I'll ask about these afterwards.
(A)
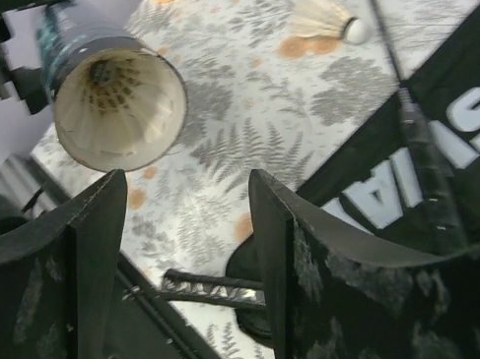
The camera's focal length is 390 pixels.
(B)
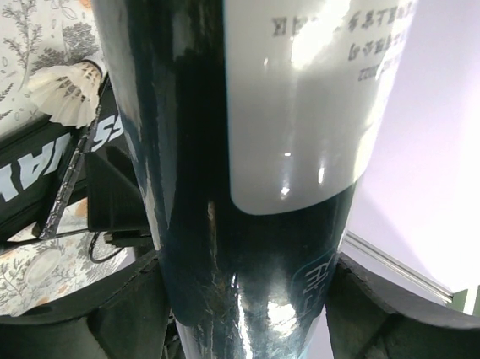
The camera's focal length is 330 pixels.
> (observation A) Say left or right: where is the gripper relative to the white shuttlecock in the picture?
right
